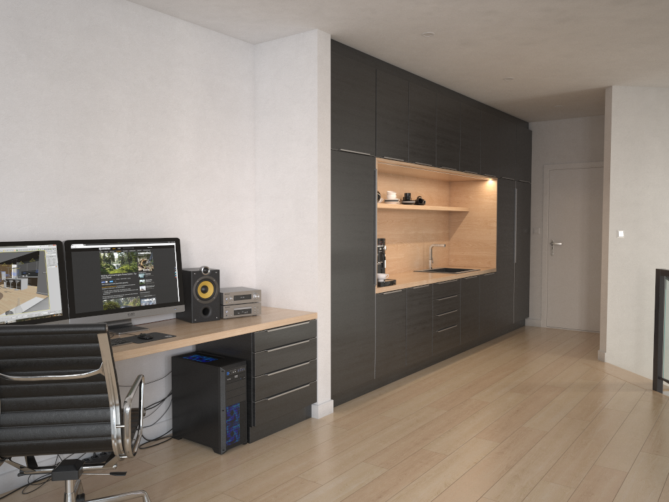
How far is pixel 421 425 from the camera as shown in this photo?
3934 mm

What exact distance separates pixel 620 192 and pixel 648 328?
1.39m

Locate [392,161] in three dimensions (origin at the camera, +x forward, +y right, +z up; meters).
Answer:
(4.81, 0.48, 0.74)

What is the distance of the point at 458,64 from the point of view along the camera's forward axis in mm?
4846

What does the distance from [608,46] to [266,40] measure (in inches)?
101

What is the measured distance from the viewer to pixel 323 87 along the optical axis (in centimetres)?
403

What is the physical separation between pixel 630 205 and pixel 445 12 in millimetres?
3183

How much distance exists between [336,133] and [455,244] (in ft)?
10.8

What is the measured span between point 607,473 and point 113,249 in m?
3.02

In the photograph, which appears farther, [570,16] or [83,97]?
[570,16]

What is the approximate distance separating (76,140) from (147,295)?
3.16 feet

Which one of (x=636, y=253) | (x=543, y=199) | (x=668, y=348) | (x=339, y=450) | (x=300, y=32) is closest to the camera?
(x=339, y=450)

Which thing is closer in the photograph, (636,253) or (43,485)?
(43,485)

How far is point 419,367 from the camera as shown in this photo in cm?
539

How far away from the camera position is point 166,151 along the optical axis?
3.71 meters

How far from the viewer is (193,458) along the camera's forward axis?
11.1ft

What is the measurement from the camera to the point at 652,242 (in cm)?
574

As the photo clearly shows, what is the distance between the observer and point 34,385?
2292 mm

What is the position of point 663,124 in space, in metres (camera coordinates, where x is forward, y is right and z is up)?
(5.69, 3.23, 1.24)

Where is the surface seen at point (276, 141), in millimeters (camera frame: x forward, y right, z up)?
(4217, -421, 796)

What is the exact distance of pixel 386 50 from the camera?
4.44 m

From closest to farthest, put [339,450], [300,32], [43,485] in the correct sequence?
[43,485], [339,450], [300,32]

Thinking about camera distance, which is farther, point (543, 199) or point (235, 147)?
point (543, 199)
